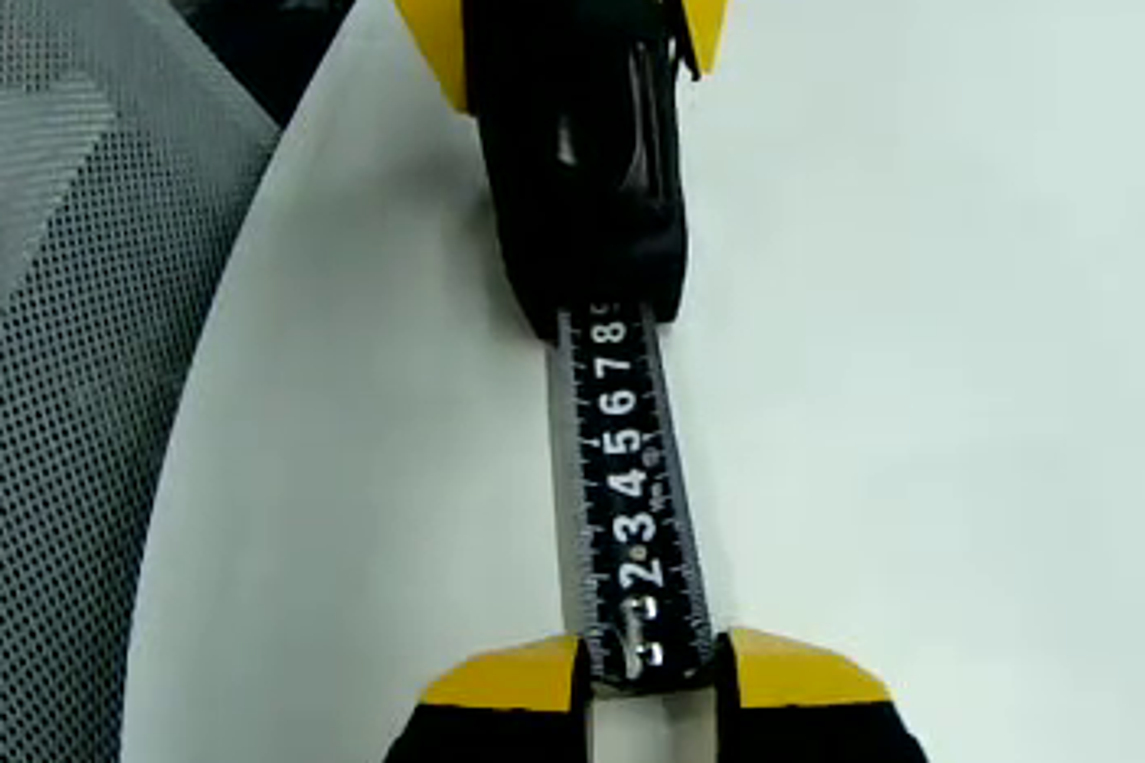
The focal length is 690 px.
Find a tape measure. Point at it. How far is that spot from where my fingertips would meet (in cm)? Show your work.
Where the fingertips would meet: at (680, 627), depth ≈ 12.5 cm
Tape measure: at (644, 630), depth ≈ 11.3 cm
Forward = object depth - fingertip depth = 11.3 - 12.5 = -1.2 cm
Right of the fingertips ≈ -0.7 cm
Down from the fingertips ≈ -0.5 cm
Distance = sqrt(forward^2 + right^2 + down^2) = sqrt((-1.2)^2 + (-0.7)^2 + (-0.5)^2) = 1.5 cm
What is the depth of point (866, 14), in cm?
29.3
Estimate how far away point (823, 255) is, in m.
0.192
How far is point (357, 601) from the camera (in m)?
0.132
